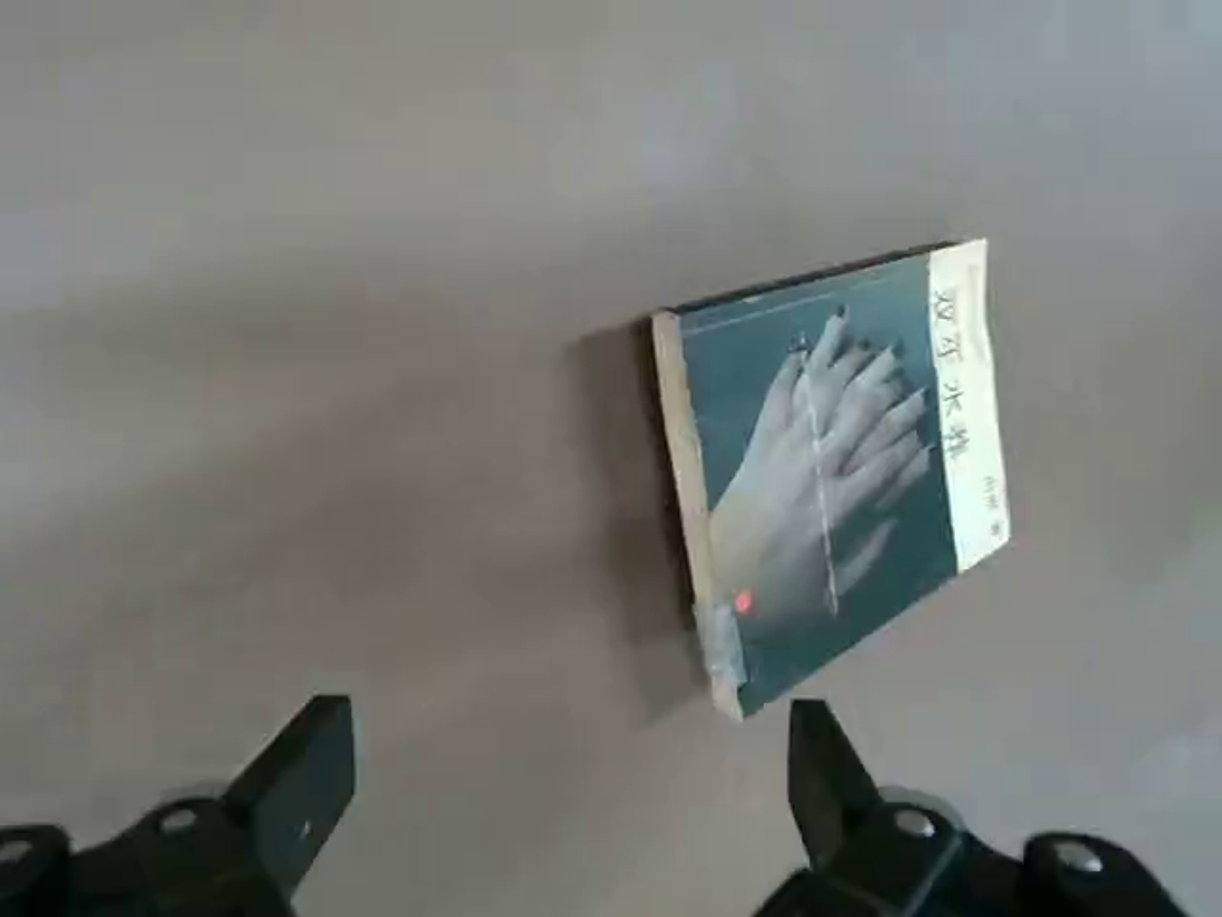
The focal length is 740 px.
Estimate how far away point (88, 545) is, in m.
0.203
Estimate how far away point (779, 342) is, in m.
0.288
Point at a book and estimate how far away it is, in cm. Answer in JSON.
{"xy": [829, 400], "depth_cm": 31.1}
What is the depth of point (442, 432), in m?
0.252
